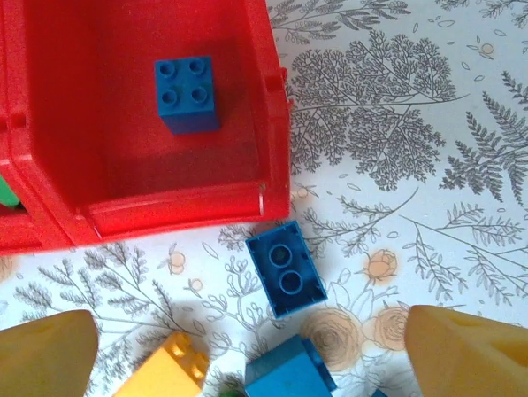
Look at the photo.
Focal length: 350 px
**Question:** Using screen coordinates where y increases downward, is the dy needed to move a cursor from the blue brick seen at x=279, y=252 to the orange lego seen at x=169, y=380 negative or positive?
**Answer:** positive

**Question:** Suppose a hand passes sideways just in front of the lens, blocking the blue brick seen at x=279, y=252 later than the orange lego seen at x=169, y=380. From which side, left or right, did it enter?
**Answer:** left

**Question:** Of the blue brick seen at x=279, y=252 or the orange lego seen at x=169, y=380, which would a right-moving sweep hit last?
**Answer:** the blue brick

